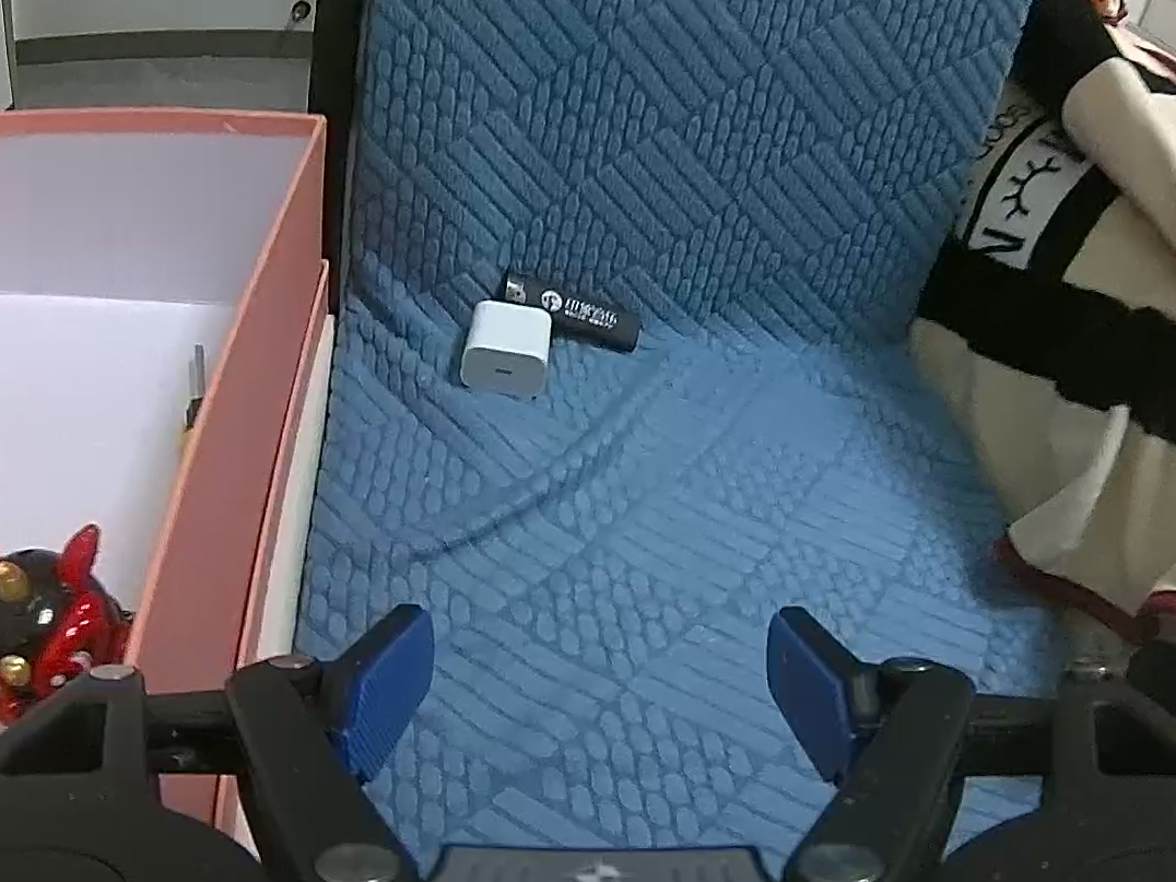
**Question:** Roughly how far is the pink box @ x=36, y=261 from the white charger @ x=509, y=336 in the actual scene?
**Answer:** It comes to 11.4 inches.

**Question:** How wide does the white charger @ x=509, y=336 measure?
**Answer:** Just about 1.7 inches.

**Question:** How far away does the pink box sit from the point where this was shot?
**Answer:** 15.3 inches or so.

